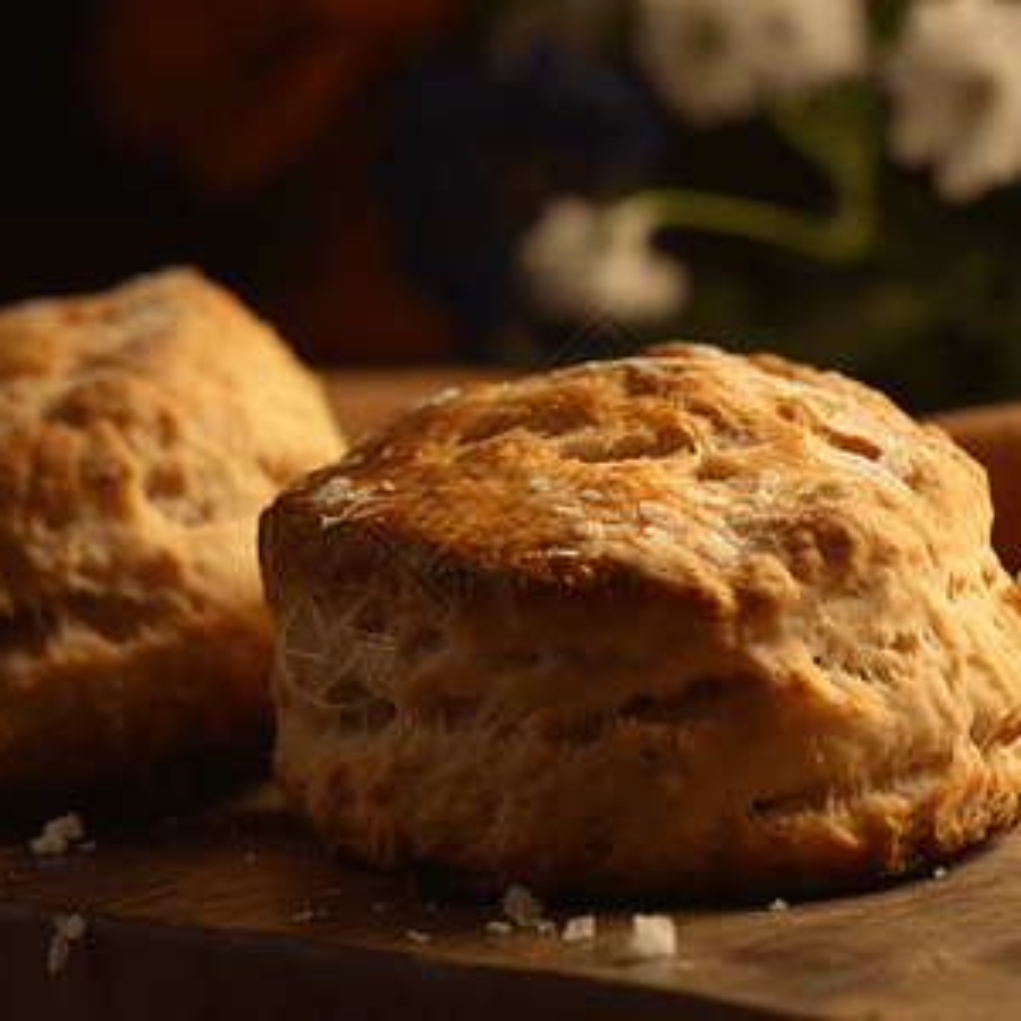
Quick one: depth of the white flower at x=600, y=263? Report lengths in inches. Roughly is fine. 13 in
Report the depth value at the scone at x=655, y=638. Report lengths in inches. Roughly is fine. 9 in
Camera-to-spot at pixel x=709, y=627 range? Report lengths in inches. Roughly is fine. 9 in
Does the camera see the spot at pixel x=120, y=498 at a greater distance than the spot at pixel x=930, y=607? yes
how far apart the spot at pixel x=120, y=498 and the white flower at x=600, y=263
Report lengths in inches. Roughly is fine. 3 in
